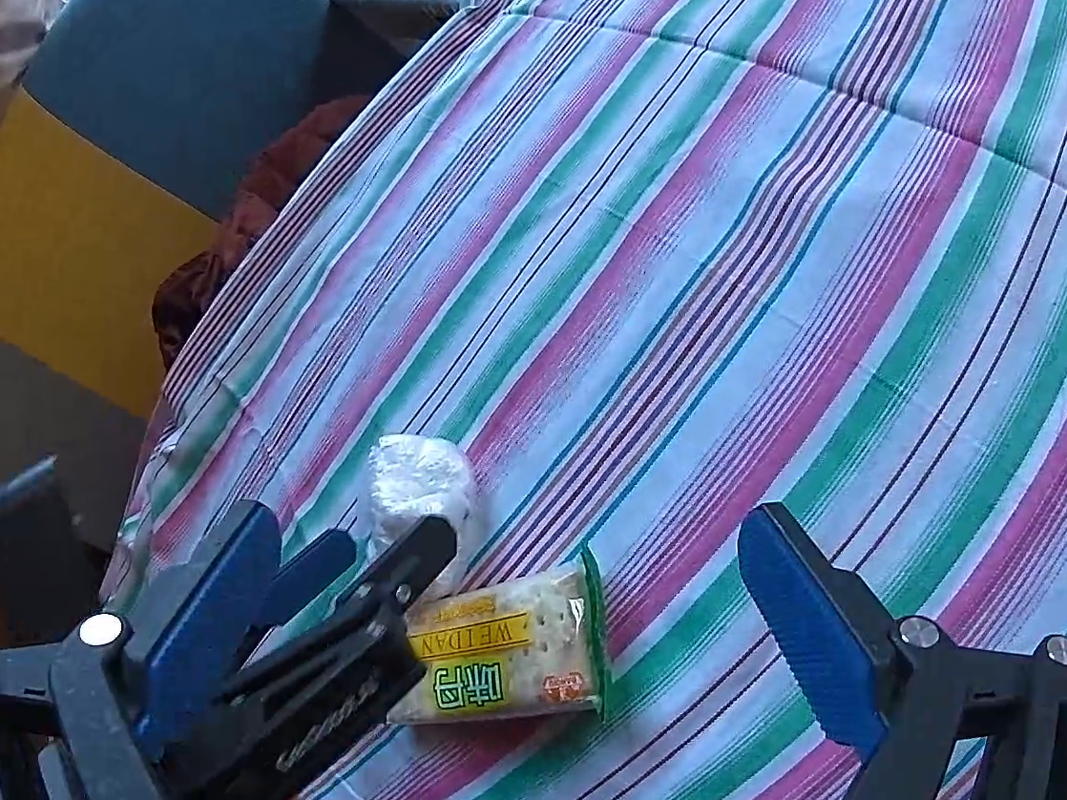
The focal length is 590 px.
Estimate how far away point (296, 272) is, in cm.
39.8
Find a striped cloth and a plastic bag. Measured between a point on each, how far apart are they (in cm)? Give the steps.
Striped cloth: at (843, 171), depth ~ 18.6 cm
Plastic bag: at (418, 477), depth ~ 22.7 cm
Difference in the image plane ~ 19.8 cm
Depth difference = 22.7 - 18.6 = 4.1 cm
Distance = sqrt(difference in the image plane**2 + depth difference**2) = sqrt(19.8**2 + 4.1**2) = 20.2 cm
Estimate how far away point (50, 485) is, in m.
0.108
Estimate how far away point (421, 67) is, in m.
0.423
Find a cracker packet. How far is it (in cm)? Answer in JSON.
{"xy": [519, 645], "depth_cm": 17.6}
